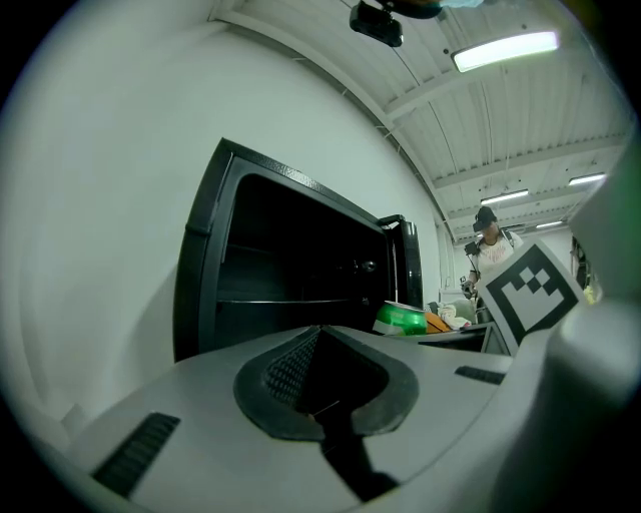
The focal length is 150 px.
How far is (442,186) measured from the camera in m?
2.301

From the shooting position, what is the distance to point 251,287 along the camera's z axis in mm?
409

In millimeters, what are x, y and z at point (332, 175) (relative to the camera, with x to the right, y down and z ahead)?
(77, -436, 801)

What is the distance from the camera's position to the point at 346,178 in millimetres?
880

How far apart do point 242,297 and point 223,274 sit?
83 millimetres

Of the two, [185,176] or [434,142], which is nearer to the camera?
[185,176]

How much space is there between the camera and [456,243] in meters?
4.919

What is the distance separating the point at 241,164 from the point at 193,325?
15.8 cm

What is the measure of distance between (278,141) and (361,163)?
0.690 meters

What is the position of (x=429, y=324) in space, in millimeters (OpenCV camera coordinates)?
(678, 438, 758)

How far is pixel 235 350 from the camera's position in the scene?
0.069 m

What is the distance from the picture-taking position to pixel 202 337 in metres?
0.095

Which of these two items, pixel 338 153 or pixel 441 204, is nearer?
pixel 338 153

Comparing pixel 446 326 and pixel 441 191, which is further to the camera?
pixel 441 191

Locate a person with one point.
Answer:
[490, 240]

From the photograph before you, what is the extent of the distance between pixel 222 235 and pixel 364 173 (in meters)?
1.170

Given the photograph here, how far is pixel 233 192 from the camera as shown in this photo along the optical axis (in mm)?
130

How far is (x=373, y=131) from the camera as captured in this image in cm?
139.1
